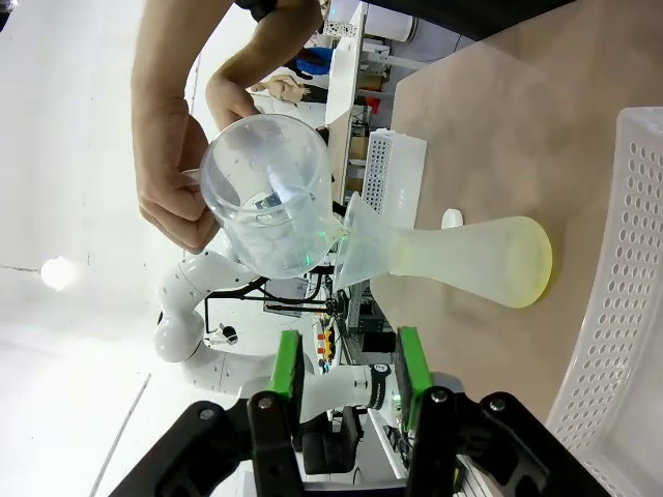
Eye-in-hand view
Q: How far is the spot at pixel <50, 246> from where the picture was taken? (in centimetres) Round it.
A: I'd estimate 389 cm.
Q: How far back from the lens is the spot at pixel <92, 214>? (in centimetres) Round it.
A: The camera is 398 cm from the spot at pixel <92, 214>.
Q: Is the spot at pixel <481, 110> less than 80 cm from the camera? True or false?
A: true
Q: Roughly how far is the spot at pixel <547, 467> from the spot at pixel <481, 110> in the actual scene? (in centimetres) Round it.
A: Around 55 cm.
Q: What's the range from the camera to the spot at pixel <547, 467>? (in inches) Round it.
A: Depth: 3 in.
